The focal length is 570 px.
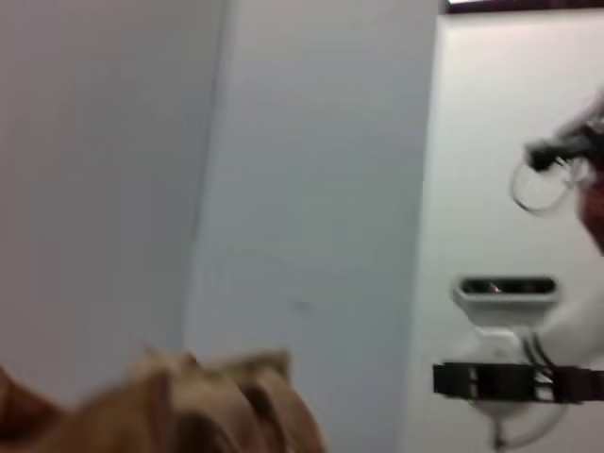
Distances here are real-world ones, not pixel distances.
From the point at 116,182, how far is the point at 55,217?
9.0cm

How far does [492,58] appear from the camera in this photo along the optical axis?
34.80 inches

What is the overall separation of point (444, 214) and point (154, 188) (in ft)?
1.384

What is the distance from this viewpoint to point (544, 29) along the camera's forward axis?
0.874 metres

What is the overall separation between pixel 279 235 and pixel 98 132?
0.290 metres

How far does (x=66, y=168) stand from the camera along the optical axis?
2.071ft

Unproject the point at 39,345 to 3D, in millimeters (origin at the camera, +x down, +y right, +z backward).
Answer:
(124, -271, -614)

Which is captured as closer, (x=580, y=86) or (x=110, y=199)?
(x=110, y=199)

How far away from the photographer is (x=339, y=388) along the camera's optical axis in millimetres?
794

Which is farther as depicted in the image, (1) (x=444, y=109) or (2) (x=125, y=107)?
(1) (x=444, y=109)

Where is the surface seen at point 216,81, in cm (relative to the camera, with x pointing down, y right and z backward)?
(-22.4, -12.0, -87.4)

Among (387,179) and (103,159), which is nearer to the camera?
(103,159)

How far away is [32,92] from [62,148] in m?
0.065

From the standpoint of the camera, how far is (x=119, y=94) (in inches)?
26.99

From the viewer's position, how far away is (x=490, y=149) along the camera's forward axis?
0.859m

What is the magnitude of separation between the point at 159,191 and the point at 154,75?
0.479ft

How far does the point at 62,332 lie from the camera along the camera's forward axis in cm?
64.1

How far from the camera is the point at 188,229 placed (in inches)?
32.23

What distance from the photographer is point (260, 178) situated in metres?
0.847

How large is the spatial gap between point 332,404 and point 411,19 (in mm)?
568

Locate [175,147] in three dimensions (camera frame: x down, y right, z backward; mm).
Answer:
(-110, -163, -777)
